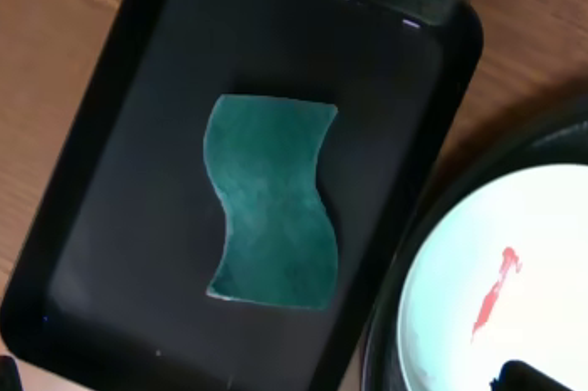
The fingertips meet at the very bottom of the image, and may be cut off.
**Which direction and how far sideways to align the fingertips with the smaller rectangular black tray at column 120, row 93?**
Left 3.2 inches

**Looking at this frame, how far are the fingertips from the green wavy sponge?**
About 8.2 inches

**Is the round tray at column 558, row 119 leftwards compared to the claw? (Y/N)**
N

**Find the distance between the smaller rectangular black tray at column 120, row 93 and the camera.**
About 12.9 inches

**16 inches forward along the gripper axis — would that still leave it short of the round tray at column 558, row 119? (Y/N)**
N

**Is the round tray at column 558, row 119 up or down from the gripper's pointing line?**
Down

